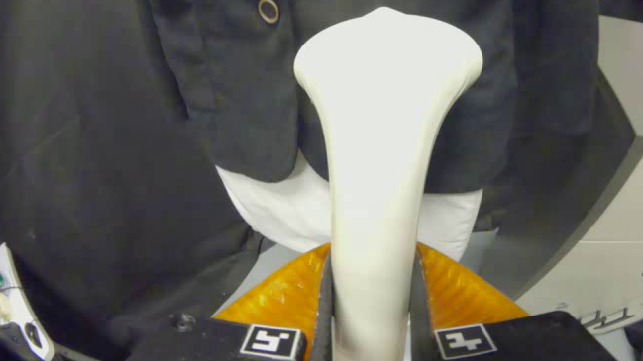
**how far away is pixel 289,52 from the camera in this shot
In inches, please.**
9.6in.

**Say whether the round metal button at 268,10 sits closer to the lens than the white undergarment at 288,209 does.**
Yes.

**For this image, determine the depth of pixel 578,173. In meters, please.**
0.232m.

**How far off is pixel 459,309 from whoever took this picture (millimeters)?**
92mm.

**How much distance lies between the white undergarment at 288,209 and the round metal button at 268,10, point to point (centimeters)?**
27.8cm.

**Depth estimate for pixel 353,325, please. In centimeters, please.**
11.8cm.

